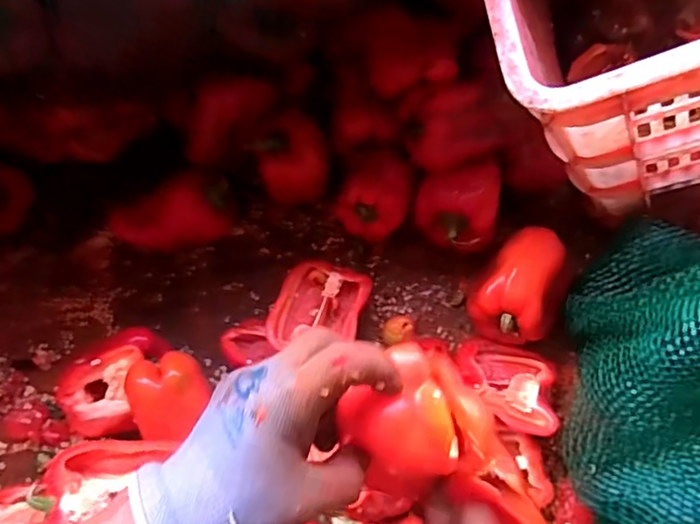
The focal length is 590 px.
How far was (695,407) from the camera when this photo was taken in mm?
428

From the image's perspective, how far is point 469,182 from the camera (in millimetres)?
542

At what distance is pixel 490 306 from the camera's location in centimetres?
53.2

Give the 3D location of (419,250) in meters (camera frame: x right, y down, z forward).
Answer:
(0.075, -0.013, 0.628)

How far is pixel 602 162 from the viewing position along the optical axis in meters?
0.451

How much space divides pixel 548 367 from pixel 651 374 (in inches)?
5.45

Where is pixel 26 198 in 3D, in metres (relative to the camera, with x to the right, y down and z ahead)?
(-0.332, -0.065, 0.604)

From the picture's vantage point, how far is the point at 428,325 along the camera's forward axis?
0.583 meters

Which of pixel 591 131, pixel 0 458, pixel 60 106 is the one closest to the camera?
pixel 591 131

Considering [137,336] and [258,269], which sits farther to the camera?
[258,269]

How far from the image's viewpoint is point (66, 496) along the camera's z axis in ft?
1.363

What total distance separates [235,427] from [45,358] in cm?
37.9

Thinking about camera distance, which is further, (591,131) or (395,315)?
(395,315)

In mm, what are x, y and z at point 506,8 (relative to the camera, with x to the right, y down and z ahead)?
(104, -169, 390)

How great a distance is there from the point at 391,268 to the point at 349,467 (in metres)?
0.339

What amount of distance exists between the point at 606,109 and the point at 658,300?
6.24 inches

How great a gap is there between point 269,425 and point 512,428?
30.5 centimetres

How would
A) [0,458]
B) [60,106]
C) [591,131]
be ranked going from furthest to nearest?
1. [0,458]
2. [60,106]
3. [591,131]

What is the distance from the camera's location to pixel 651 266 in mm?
522

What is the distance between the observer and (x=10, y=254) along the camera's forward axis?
0.591m

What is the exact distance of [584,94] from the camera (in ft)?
1.154

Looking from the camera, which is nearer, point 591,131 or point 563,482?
point 591,131

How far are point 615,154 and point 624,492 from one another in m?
0.259
